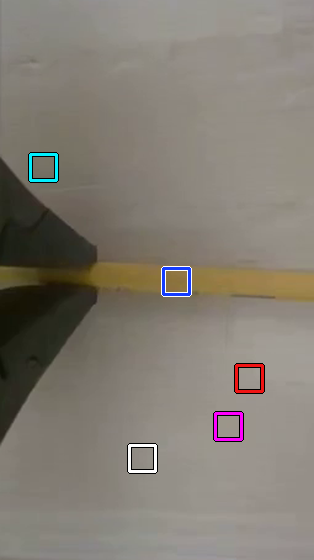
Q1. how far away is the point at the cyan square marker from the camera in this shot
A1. About 96 millimeters.

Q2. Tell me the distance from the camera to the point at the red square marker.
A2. The camera is 93 millimeters from the point at the red square marker.

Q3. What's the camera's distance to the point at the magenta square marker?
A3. 94 millimeters.

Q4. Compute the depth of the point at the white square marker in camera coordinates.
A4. Close to 96 millimeters.

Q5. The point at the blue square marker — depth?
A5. The point at the blue square marker sits about 94 millimeters away.

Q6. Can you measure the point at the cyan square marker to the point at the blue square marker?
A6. Around 43 millimeters.

